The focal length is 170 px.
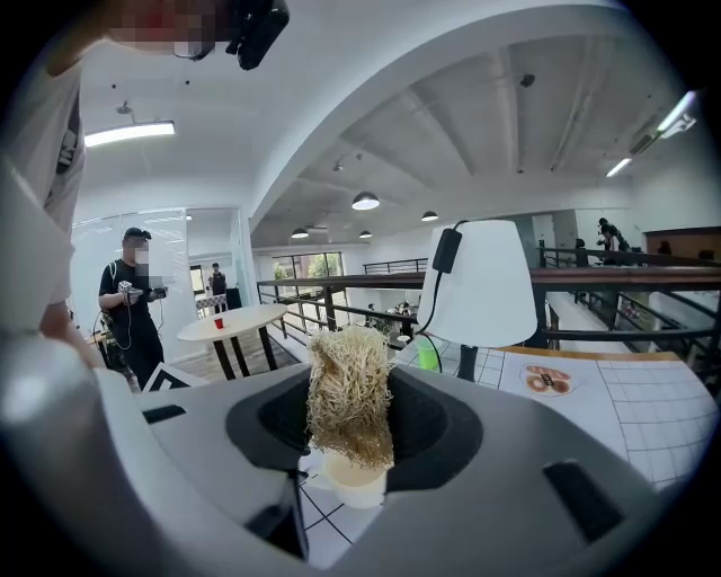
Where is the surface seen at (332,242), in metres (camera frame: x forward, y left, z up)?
(6.065, 0.870, 1.477)

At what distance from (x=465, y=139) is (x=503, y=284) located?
15.266 ft

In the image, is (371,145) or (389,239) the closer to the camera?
(371,145)

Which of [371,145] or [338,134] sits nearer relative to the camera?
[338,134]

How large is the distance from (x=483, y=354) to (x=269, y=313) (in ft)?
4.683

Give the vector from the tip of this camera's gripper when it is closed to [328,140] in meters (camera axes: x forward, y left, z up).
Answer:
(1.059, 0.229, 1.246)

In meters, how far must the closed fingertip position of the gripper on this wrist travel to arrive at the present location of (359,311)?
1.014

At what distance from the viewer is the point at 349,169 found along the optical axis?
12.290 ft

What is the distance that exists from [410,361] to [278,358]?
2.073 meters

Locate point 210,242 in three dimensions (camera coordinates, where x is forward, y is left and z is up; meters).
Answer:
(3.968, 4.239, 1.175)

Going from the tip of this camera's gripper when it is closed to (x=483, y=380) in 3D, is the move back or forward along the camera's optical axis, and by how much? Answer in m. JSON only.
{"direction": "forward", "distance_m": 0.237}

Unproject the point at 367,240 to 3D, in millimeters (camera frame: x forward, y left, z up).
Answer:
(7216, -473, 1852)

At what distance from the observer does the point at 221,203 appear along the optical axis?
7.387 feet

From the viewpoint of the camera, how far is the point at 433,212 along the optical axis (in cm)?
473.5

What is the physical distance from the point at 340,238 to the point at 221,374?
5483 mm

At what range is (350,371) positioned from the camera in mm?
74

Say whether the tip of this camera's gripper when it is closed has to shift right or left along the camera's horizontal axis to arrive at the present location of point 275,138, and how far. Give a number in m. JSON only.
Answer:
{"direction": "left", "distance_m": 0.991}

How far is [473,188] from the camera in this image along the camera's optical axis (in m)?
4.430

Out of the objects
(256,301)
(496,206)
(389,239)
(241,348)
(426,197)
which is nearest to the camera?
(241,348)

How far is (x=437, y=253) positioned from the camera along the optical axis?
21.7 centimetres

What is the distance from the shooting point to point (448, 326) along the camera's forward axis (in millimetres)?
226

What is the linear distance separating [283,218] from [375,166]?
12.111 feet

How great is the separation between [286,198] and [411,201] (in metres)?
4.349

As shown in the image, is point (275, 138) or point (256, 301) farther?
point (256, 301)

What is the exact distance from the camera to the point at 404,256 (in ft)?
21.443

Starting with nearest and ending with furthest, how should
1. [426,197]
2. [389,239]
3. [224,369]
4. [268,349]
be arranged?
1. [224,369]
2. [268,349]
3. [426,197]
4. [389,239]

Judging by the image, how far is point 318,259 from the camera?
6.916 metres
